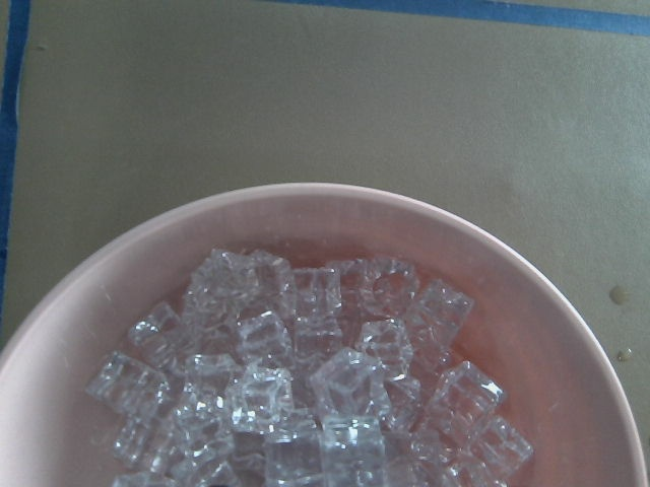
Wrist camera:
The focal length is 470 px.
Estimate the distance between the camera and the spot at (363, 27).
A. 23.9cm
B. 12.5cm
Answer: A.
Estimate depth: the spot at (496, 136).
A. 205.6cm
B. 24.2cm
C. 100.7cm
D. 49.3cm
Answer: B.
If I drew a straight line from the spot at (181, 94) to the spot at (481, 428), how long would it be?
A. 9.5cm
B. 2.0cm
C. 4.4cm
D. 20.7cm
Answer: D.
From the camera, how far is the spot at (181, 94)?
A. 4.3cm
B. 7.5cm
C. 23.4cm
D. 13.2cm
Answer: C.
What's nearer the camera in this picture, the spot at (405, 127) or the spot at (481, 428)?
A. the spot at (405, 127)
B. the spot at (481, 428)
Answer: B.
